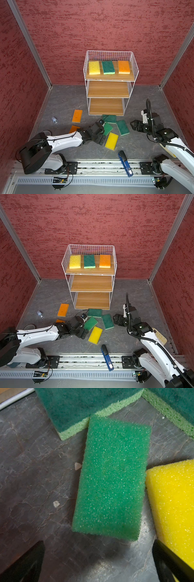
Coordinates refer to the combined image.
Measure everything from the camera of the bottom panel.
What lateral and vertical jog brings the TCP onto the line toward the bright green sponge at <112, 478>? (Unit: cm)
Move the gripper 1.6 centimetres to the right and 4.1 centimetres up.
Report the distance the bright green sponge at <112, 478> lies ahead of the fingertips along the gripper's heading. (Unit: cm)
Something like 4.3 centimetres.
